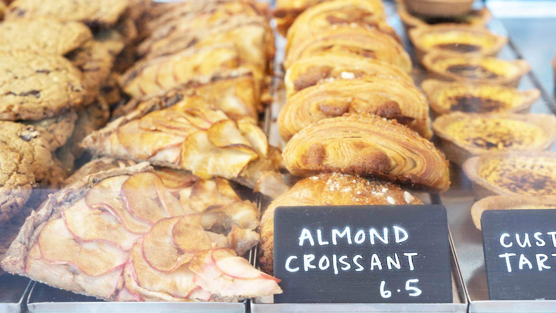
Roughly how far is the apple tart @ (192, 143) from the black chalkboard sign @ (362, 254) in the actual scene?
174 millimetres
Please tell me the depth of the black chalkboard sign @ (362, 254) as seen from the camera.
413 millimetres
By how much does the camera's distance to the apple tart @ (192, 143) exceed its distance to the point at (307, 251)?
111 millimetres
Work out which of the point at (470, 94) and the point at (212, 137) is closer to the camera.
the point at (212, 137)
How far is the point at (21, 267) from me, looking through this camera?
424 millimetres
Kindly provide the distance between the point at (21, 267) and the point at (307, 251).
174 millimetres
distance the point at (470, 94) and the point at (212, 137)
266 millimetres
